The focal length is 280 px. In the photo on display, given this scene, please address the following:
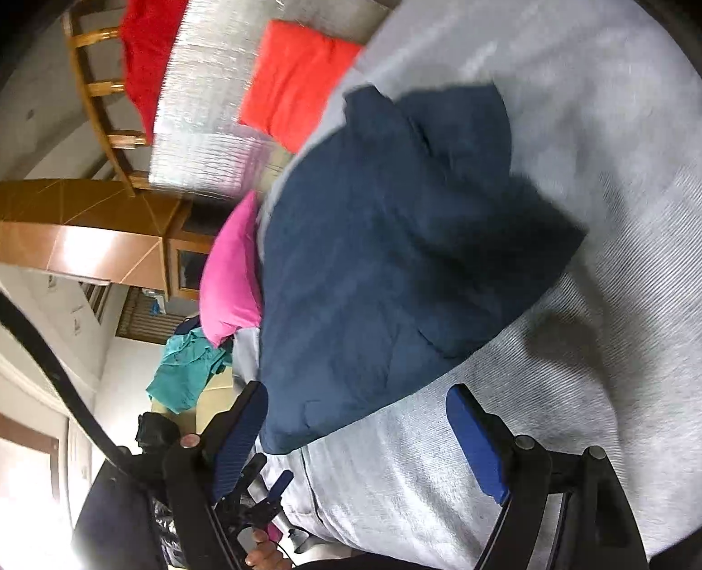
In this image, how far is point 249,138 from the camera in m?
0.837

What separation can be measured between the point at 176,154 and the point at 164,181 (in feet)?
0.422

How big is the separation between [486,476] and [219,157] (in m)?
1.093

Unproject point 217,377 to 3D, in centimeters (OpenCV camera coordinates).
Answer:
(-46.3, 30.8, 83.9)

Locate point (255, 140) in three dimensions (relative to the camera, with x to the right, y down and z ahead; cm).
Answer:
(-33.5, -51.9, 85.0)

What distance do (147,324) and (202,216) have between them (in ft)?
11.914

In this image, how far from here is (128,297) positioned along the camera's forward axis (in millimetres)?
3446

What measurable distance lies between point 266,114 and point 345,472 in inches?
34.70

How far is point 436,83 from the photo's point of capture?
0.189 m

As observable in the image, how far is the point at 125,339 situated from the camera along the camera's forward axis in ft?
9.683

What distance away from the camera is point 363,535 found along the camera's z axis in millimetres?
177

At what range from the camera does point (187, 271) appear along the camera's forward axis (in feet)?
3.391

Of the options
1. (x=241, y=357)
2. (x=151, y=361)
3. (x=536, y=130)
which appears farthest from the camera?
(x=151, y=361)

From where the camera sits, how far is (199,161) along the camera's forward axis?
848 millimetres

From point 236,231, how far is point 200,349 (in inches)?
19.82

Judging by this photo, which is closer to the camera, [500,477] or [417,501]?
[500,477]

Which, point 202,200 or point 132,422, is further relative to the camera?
point 132,422

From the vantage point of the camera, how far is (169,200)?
940 mm

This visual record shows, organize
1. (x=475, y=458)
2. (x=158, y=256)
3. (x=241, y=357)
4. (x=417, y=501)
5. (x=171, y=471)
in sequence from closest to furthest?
(x=171, y=471) < (x=475, y=458) < (x=417, y=501) < (x=241, y=357) < (x=158, y=256)

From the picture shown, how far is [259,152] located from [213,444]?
1024mm

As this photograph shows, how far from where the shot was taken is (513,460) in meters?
0.061

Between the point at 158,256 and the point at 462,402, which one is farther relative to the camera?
the point at 158,256

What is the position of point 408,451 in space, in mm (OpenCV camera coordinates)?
(39, 112, 161)
